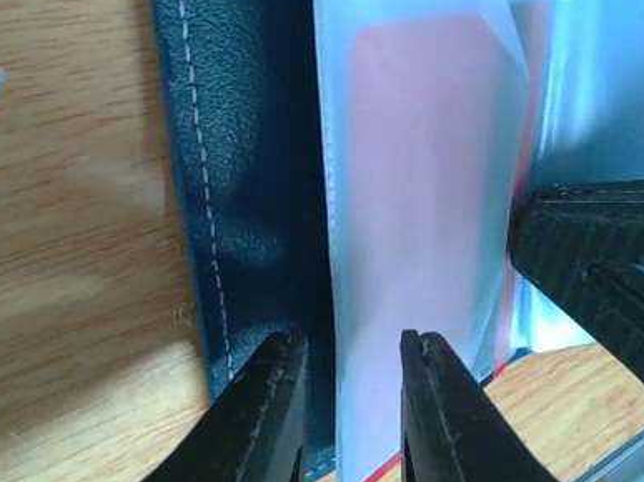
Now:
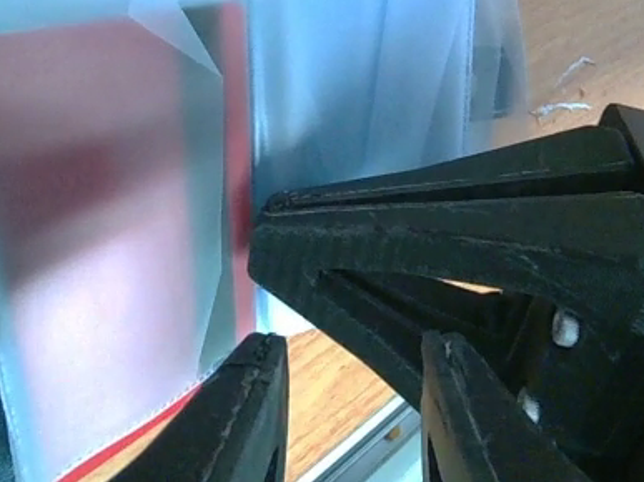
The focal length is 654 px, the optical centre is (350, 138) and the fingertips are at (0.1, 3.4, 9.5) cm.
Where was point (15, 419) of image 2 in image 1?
[342, 405]
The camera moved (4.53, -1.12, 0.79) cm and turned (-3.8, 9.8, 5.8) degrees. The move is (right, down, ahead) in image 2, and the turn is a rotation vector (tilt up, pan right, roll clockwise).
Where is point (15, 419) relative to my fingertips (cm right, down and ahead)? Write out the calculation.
Match in image 1: (342, 405)
Lens distortion: small
With the camera's turn undone = (342, 405) rotated by (3.8, -9.8, -5.8) degrees = (255, 364)
Disparity in x = 255 - 15 = 240 px
Pixels from centre = 255 - 350 = -95 px
Depth = (focal length × move right - pixels from centre × move ahead) / disparity = (654 × 4.53 - (-95) × 0.79) / 240 = (2962.62 - (-75.05)) / 240 = 3037.67 / 240 = 12.7 cm
Right of the camera = (x - centre x) × depth / focal length = (15 - 350) × 12.7 / 654 = -6.5 cm
Down from the camera = (y - centre y) × depth / focal length = (419 - 138) × 12.7 / 654 = 5.5 cm
From the fingertips = (right, down, depth) - fingertips = (-6.5, 5.5, 12.7) - (0.1, 3.4, 9.5) = (-6.6, 2.1, 3.2) cm
Is that point where the fingertips would close? no
